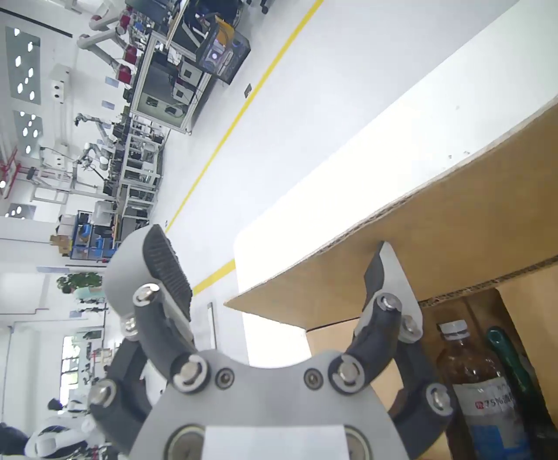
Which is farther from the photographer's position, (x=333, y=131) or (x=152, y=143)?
(x=152, y=143)

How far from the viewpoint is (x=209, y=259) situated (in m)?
2.269

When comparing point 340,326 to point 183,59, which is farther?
point 183,59

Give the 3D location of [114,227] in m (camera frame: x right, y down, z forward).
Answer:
(-3.720, -0.110, 4.790)

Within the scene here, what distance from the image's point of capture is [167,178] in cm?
405.5

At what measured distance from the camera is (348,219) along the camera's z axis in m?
0.419

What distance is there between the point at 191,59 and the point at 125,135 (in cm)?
293.8

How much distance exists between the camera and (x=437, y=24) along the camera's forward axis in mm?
842

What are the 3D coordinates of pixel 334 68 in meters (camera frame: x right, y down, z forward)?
(0.399, -1.044, 1.284)

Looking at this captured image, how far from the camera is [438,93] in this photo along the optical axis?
0.314 m

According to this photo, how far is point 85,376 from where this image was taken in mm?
4704

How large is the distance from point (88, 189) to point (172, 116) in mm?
3827

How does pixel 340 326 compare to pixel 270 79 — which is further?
pixel 270 79

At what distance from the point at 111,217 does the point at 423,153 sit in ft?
20.378

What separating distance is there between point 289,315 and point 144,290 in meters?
0.156

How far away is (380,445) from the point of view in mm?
51

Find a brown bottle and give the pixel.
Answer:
(478, 392)

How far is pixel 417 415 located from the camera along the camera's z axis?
0.203ft
